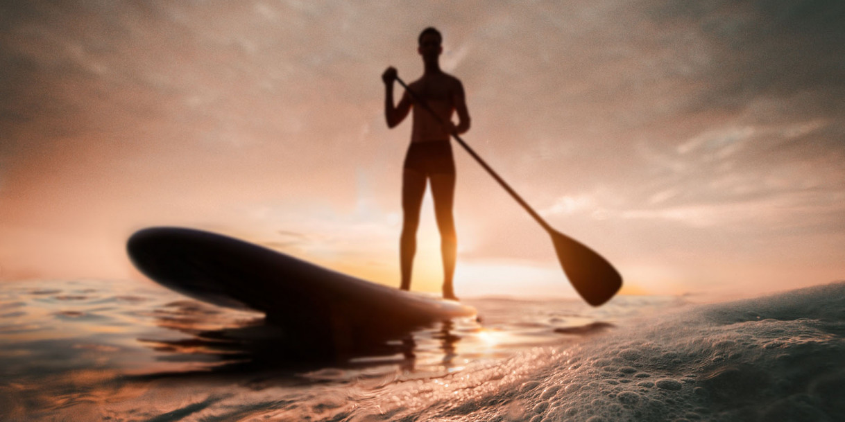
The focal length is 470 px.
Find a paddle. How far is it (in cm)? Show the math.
Location: (565, 247)
Edges: (396, 76), (612, 295)
Size in pixels = sqrt((612 - 396)^2 + (295 - 76)^2) = 308 px
Physical size ≈ 182.6 cm
Distance from the camera = focal length * physical size / size in pixels = 470 * 182.6 / 308 = 278.6 cm
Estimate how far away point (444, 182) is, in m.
3.287
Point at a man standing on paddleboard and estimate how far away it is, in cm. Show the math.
Location: (429, 151)
Edges: (429, 27), (447, 298)
Size in pixels = sqrt((447 - 429)^2 + (298 - 27)^2) = 272 px
Physical size ≈ 192.8 cm
Distance from the camera = focal length * physical size / size in pixels = 470 * 192.8 / 272 = 333.1 cm
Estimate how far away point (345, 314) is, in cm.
223.4
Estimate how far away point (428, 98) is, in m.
3.382
